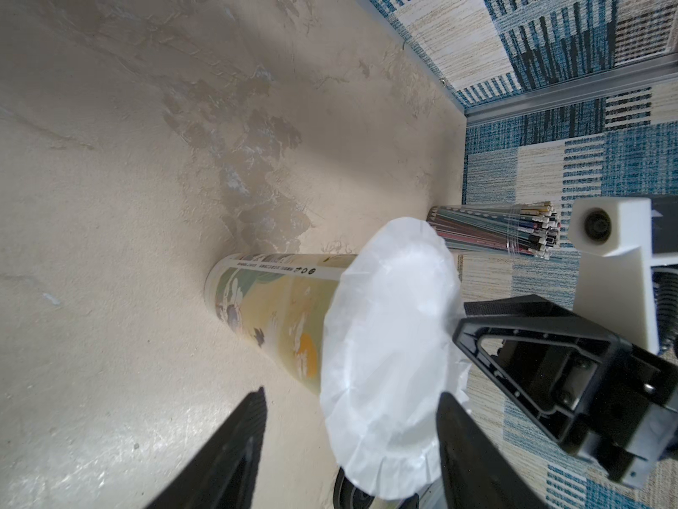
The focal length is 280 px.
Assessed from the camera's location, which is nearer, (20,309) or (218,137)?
(20,309)

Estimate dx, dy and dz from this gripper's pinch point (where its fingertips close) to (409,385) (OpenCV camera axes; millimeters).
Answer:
(29, 10, 39)

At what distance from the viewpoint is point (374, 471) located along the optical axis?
0.118 meters

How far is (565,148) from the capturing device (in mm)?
560

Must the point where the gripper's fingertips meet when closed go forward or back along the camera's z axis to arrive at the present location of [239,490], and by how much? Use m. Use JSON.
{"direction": "back", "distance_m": 0.019}

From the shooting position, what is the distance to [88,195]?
0.186 metres

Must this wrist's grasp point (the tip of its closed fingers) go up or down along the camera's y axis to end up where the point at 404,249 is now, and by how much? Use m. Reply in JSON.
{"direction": "up", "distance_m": 0.050}

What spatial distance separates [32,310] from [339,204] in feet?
0.854

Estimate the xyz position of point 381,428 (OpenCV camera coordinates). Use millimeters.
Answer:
(18, 69, 123)

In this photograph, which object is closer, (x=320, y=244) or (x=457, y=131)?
(x=320, y=244)

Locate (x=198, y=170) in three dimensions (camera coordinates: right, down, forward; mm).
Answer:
(-111, -63, 230)

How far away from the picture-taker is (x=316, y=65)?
1.009 ft

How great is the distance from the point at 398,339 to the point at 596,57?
2.147 feet

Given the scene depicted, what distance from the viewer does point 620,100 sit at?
50.0 cm

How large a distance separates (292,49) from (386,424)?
0.314 meters

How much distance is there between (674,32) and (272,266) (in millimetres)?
680

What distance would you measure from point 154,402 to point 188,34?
10.26 inches

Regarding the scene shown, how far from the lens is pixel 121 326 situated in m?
0.202

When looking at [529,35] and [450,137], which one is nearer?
[529,35]

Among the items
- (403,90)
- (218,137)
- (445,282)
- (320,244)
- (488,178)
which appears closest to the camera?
(445,282)

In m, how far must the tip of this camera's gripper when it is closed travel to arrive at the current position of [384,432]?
0.040

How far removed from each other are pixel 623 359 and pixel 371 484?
0.155 m

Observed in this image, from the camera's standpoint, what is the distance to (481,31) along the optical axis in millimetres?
440

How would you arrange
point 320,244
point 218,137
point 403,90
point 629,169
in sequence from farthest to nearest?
point 629,169
point 403,90
point 320,244
point 218,137

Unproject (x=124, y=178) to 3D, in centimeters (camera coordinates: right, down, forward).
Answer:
(-14.4, -4.8, 19.8)

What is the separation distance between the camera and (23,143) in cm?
16.5

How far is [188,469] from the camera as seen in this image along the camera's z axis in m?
0.066
